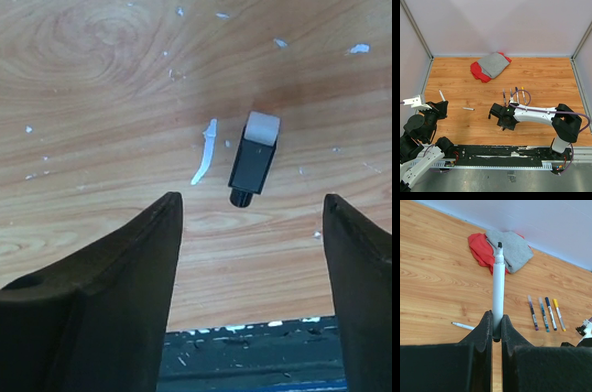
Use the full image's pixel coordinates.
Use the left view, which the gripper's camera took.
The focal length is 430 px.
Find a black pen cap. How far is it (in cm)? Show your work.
Position in the image: (254, 161)
Opposite edges: (235, 155), (270, 165)
Size in the image = √((270 - 235)² + (165 - 155)²) = 36 px
Actual size ≈ 1.3 cm
Distance from the camera = focal length · actual size / size in the image = 430 · 1.3 / 36 = 15.5 cm
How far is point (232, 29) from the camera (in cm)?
14.3
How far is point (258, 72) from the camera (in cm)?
15.0
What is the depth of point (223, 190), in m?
0.181
